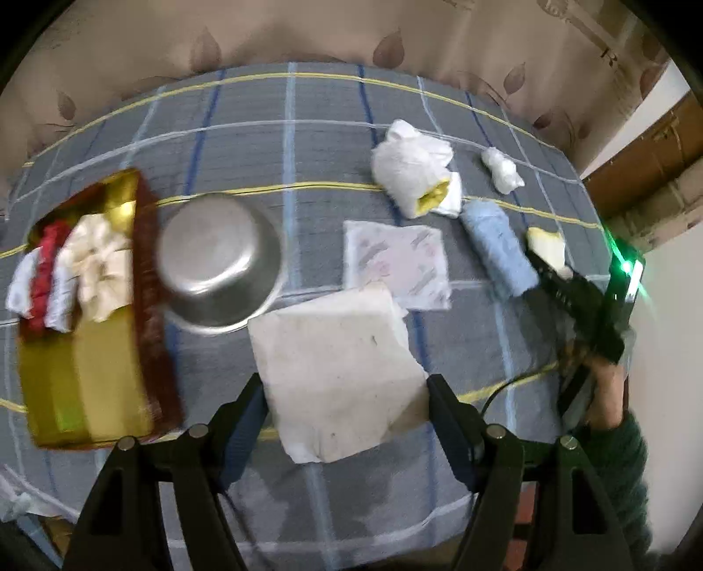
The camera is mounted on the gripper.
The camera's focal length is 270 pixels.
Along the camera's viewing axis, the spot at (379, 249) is 9.1 inches out.
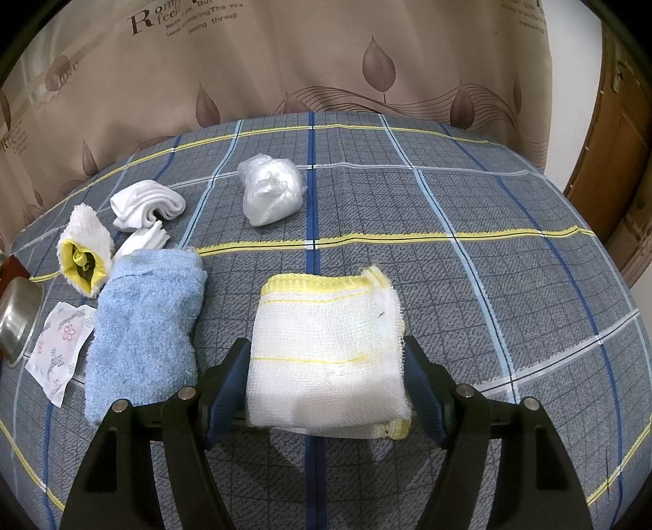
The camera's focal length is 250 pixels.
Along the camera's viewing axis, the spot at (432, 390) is 2.9 inches out.
